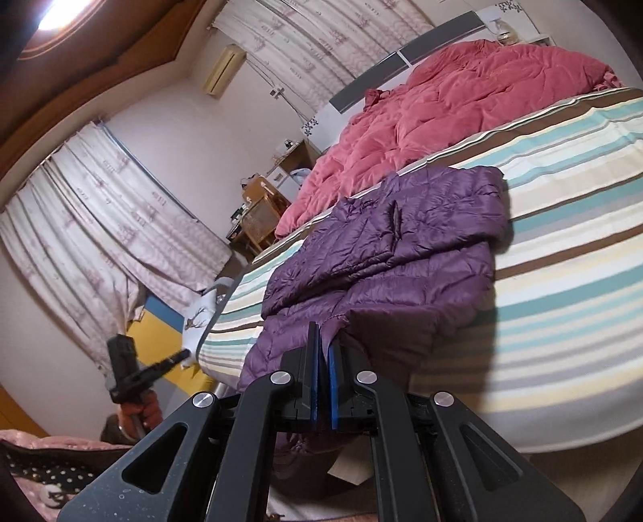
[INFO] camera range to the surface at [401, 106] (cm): 129.5
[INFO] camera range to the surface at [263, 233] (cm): 198.9
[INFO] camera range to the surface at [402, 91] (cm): 155.8
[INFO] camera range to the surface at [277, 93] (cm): 240.2
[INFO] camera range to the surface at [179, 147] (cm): 221.2
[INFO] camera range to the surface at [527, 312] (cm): 16.6
